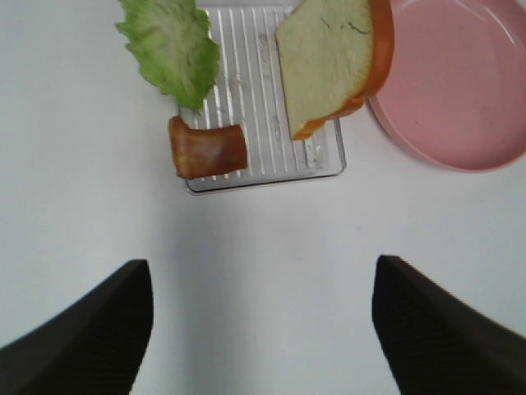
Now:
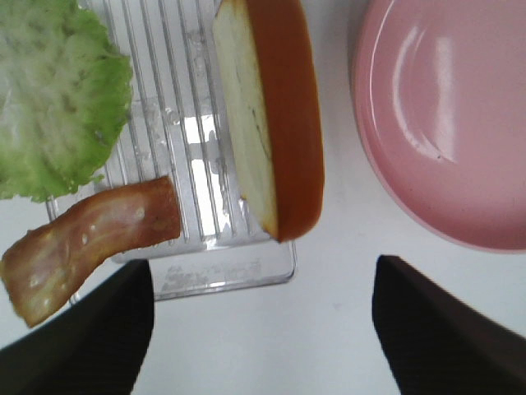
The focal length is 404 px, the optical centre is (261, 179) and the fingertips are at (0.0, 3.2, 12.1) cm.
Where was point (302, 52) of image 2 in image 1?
out of view
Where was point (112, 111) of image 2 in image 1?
[207, 76]
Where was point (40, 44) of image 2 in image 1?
[183, 17]
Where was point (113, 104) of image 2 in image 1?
[208, 71]
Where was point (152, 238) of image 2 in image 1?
[227, 168]
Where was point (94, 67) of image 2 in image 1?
[202, 44]
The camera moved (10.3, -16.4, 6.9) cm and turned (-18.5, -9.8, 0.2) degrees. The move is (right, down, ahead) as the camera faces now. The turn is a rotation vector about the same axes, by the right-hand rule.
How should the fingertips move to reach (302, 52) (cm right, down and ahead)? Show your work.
Match in image 1: out of view, so can't triangulate
Estimated depth ≈ 12.7 cm
Right of the camera = (x - centre x) × depth / focal length = (302 - 261) × 12.7 / 404 = 1.3 cm
Down from the camera = (y - centre y) × depth / focal length = (52 - 179) × 12.7 / 404 = -4.0 cm
Offset = (right, down, depth) - fingertips = (1.3, -4.0, 12.7) - (0.0, 3.2, 12.1) = (1.3, -7.2, 0.6) cm
If I closed now, would that point be between the fingertips? no
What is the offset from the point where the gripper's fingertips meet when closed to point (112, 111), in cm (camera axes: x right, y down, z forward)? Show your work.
Match in image 1: (207, 76)
Lens distortion: small
Corrected for the turn = (207, 76) rotated by (18.5, 9.8, -0.2) degrees = (274, -80)
Disparity in y = -80 - 111 = -191 px
Pixels from centre = -80 - 179 = -259 px
Depth = (focal length × move down - pixels from centre × move ahead) / disparity = (404 × (-16.4) - (-259) × 6.9) / (-191) = (-6625.6 - (-1787.1)) / (-191) = -4838.5 / (-191) = 25.3 cm
Right of the camera = (x - centre x) × depth / focal length = (112 - 261) × 25.3 / 404 = -9.3 cm
Down from the camera = (y - centre y) × depth / focal length = (111 - 179) × 25.3 / 404 = -4.3 cm
Offset = (right, down, depth) - fingertips = (-9.3, -4.3, 25.3) - (0.0, 3.2, 12.1) = (-9.3, -7.5, 13.2) cm
If I closed now, would that point be between the fingertips? no
